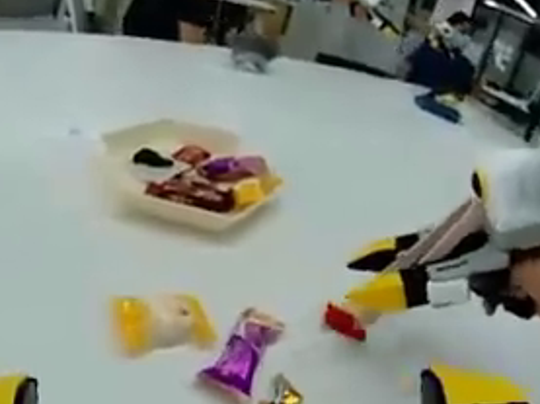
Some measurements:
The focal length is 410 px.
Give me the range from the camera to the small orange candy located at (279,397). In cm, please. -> 26.2
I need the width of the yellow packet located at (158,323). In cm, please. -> 4.2
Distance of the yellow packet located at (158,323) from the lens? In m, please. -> 0.287
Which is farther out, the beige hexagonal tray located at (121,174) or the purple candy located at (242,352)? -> beige hexagonal tray
